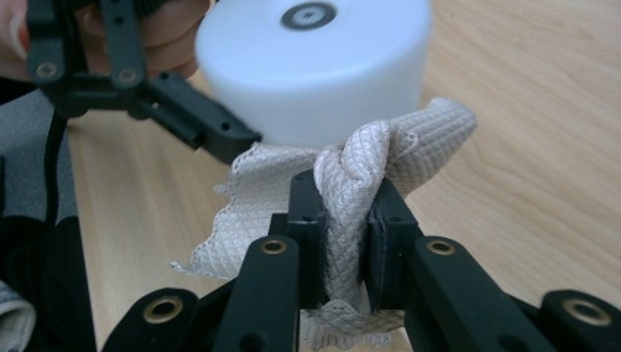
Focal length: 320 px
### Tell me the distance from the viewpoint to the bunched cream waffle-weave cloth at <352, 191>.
3 inches

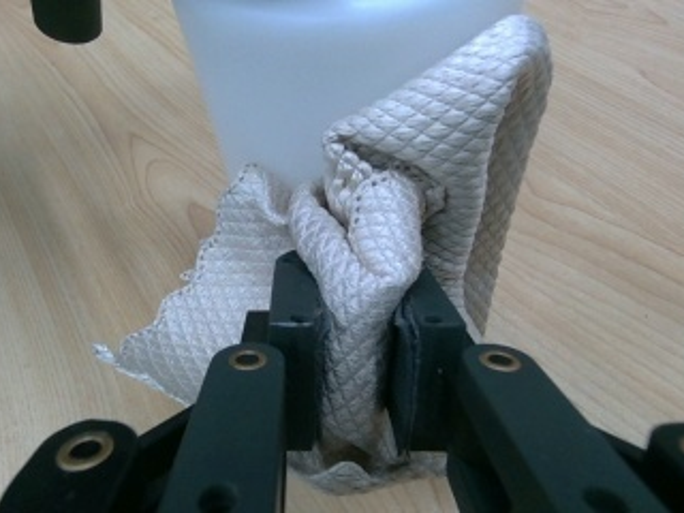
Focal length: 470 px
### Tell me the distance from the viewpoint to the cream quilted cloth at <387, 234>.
3 inches

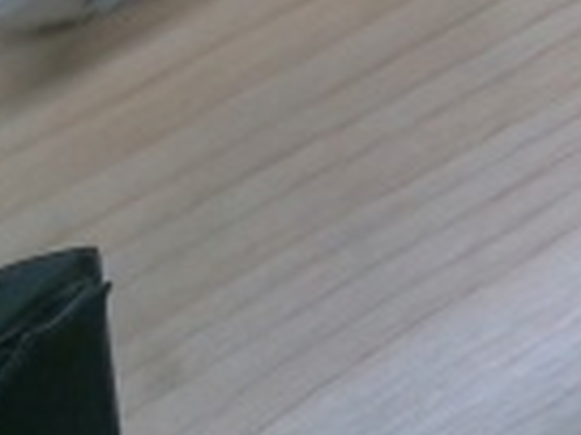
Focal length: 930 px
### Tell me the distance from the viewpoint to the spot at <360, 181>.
6 inches

